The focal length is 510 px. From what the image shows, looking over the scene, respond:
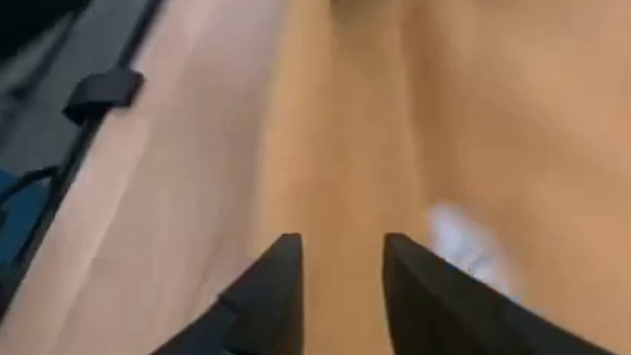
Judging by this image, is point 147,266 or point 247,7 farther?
point 247,7

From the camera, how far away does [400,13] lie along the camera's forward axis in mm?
252

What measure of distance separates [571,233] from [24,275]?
0.259 meters

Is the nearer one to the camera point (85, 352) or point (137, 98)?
point (85, 352)

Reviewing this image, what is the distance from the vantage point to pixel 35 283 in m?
0.258

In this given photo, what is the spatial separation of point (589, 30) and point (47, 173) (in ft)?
0.962

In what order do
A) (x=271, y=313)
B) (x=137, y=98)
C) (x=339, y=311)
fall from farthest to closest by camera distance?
(x=137, y=98) → (x=339, y=311) → (x=271, y=313)

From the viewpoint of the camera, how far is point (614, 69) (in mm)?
194

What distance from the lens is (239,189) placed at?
23.7 cm

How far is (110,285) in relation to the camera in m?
0.238

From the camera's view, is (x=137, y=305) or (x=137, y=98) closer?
(x=137, y=305)

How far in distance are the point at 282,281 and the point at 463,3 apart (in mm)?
202

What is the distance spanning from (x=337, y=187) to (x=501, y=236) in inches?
2.68

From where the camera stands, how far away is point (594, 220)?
0.556 feet

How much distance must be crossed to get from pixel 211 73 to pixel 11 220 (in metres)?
0.137

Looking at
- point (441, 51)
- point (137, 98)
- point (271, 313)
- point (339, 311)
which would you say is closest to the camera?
point (271, 313)

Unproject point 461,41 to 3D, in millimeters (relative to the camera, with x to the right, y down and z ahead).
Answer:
(65, -61, 228)

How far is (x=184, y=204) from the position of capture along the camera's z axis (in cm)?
24.5

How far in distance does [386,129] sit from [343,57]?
0.052 meters

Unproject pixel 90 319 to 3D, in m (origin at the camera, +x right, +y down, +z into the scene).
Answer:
(-0.104, 0.066, 0.232)

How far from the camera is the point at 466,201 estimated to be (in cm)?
18.8

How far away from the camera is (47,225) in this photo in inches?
10.94

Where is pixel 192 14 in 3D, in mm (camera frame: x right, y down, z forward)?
(-81, -107, 328)
